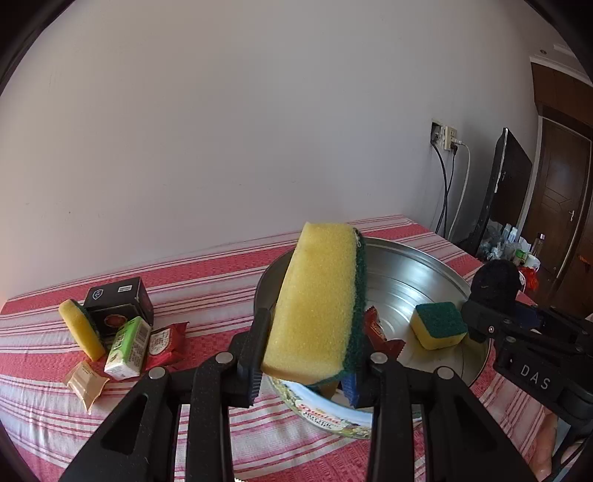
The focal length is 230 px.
Question: camera to the black box at (119, 306) distance pls
Round it.
Answer: 20 centimetres

Question: please estimate depth for the red striped tablecloth at (208, 274)
Round it.
Answer: 35 centimetres

Question: Which is closer: the spot at pixel (312, 428), the round metal tin at (437, 271)?
Answer: the spot at pixel (312, 428)

Question: Is the red packet at (163, 341) less than 43 centimetres from the camera?
Answer: yes

Question: Find the depth of the spot at pixel (341, 67). Round it.
Answer: 35 centimetres

Question: How far does the spot at pixel (312, 231) lie from the point of view of this shot? Round it.
Answer: 11 centimetres

Question: Give me the depth of the spot at pixel (156, 164). Round it.
Answer: 30 centimetres

Question: Is the spot at pixel (361, 303) or is the spot at pixel (400, 179) the farther one from the camera?
Answer: the spot at pixel (400, 179)

